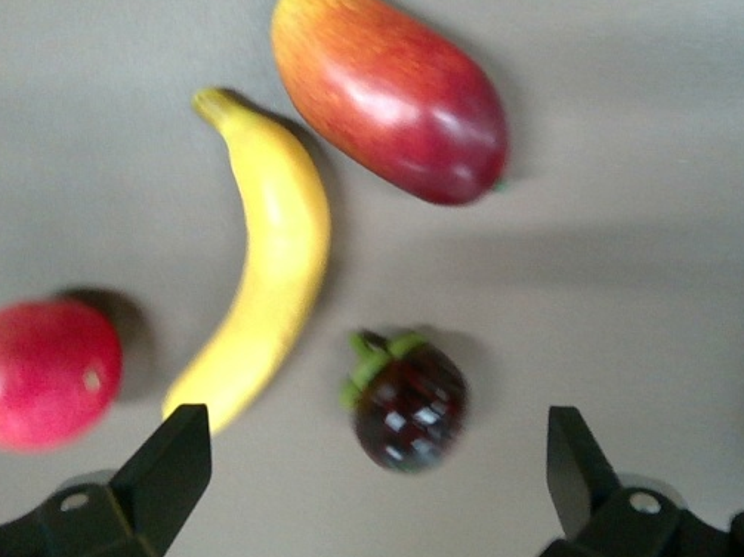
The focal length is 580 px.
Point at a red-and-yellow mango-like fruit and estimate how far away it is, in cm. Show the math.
Position in the image: (389, 86)
Edges: (272, 16), (504, 166)
Size in the image = sqrt((504 - 272)^2 + (166 - 16)^2) = 276 px
Real size ≈ 11.5 cm
Depth = focal length * real size / size in the image = 580 * 11.5 / 276 = 24.2 cm
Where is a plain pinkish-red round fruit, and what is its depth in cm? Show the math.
Position in the image: (33, 373)
Edges: (32, 302), (32, 451)
Size in the image = 451 - 302 = 149 px
Real size ≈ 7.5 cm
Depth = focal length * real size / size in the image = 580 * 7.5 / 149 = 29.2 cm
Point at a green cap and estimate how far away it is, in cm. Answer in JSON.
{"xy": [370, 370], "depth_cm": 28.3}
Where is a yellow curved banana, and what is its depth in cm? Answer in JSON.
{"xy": [272, 248], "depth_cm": 26.9}
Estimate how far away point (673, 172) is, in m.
0.274
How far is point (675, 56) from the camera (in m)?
0.261
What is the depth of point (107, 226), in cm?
31.4
